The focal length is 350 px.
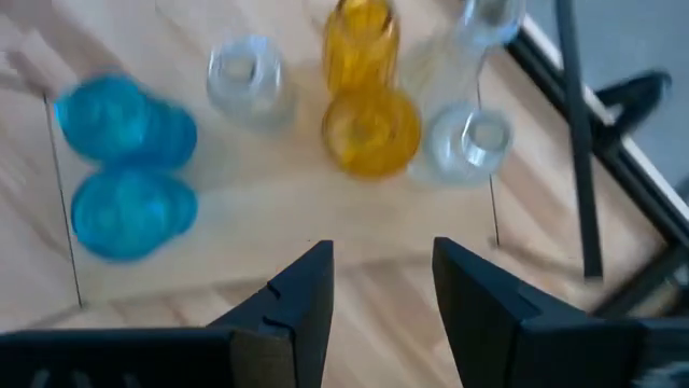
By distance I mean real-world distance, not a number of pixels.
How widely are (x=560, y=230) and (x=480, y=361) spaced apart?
37.0cm

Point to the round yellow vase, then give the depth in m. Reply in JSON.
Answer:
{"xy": [370, 132], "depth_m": 0.234}

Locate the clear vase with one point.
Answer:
(472, 140)

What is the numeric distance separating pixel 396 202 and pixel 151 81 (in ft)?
0.94

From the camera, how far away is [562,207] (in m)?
0.38

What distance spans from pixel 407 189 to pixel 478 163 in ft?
0.36

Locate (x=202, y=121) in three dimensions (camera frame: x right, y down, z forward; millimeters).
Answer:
(-140, -69, 328)

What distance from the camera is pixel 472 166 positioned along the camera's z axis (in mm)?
236

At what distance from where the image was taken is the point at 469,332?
0.259 feet

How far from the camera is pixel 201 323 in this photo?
377 mm

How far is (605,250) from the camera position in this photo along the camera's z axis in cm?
38.6

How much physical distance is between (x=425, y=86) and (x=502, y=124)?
0.456ft

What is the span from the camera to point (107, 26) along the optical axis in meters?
0.37

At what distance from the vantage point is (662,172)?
39.0 cm

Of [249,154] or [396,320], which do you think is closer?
[249,154]

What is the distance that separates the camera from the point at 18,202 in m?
0.37

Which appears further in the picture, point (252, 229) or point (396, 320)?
point (396, 320)

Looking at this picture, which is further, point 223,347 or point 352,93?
point 352,93

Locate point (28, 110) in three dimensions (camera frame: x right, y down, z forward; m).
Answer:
(-0.341, -0.089, 0.366)
